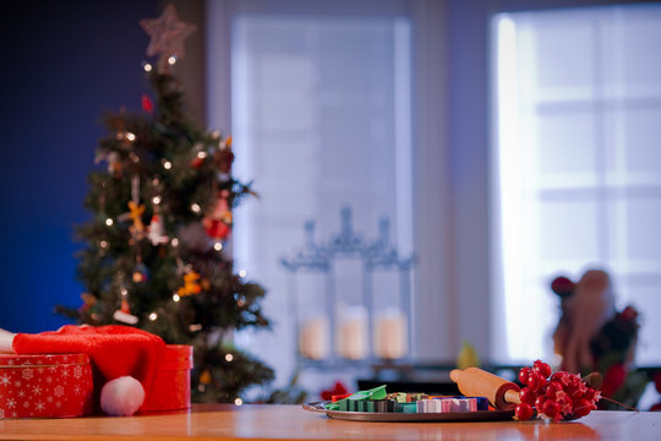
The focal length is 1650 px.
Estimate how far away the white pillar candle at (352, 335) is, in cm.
605.4
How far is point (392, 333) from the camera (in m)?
5.937
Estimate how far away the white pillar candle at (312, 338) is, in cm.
601.5
